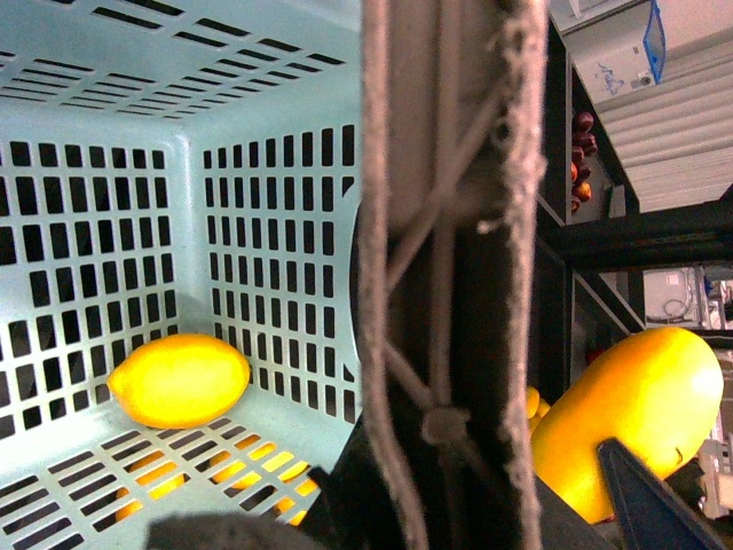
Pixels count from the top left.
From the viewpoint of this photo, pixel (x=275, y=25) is 6.7 inches away.
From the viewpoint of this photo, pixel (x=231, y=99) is 10.3 inches away.
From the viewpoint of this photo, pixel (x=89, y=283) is 11.5 inches away.
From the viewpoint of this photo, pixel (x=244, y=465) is 11.1 inches away.
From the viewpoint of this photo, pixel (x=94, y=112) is 10.6 inches away.
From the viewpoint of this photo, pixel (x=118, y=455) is 11.4 inches away.
